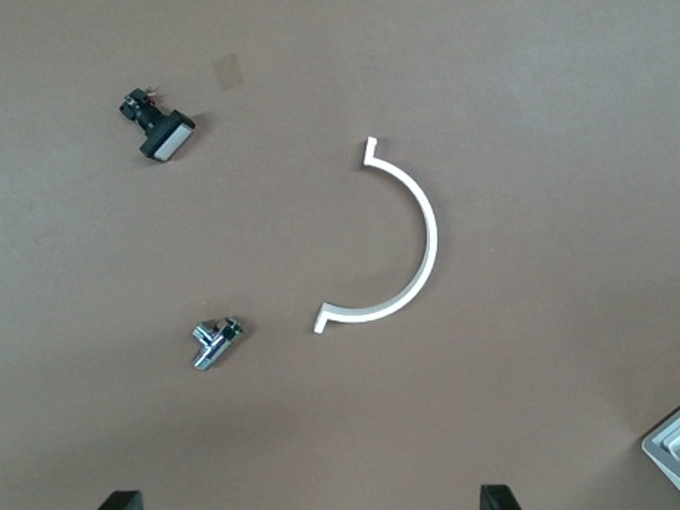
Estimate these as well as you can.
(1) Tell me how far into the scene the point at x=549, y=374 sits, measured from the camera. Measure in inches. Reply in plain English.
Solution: 22.7 inches.
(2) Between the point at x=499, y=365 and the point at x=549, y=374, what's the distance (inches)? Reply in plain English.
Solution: Just about 2.1 inches.
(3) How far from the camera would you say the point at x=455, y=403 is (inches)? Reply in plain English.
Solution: 22.9 inches, roughly.
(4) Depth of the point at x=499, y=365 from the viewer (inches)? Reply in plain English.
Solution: That's 22.7 inches.
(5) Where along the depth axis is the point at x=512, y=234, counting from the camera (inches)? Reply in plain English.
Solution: It's about 22.1 inches away.
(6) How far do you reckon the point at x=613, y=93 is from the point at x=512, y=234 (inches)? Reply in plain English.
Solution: I'd say 6.4 inches.
